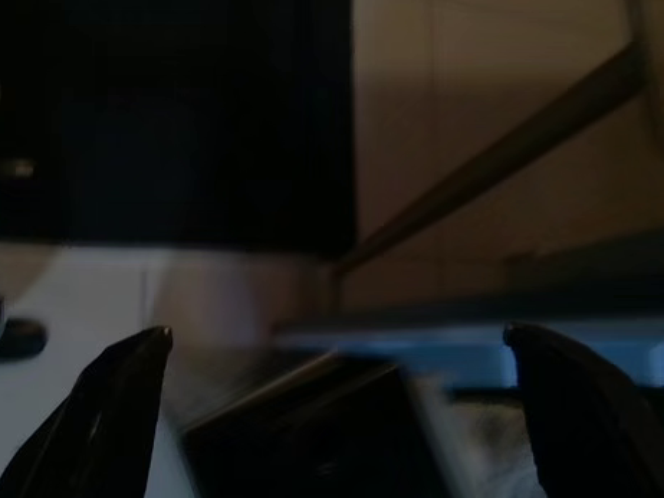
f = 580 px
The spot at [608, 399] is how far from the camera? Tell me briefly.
In this image, the depth of the spot at [608, 399] is roughly 0.083 m.

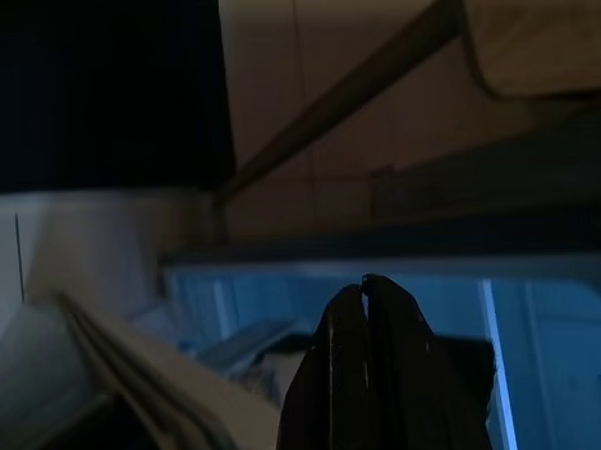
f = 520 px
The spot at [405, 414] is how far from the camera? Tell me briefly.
In this image, the depth of the spot at [405, 414] is roughly 0.070 m.

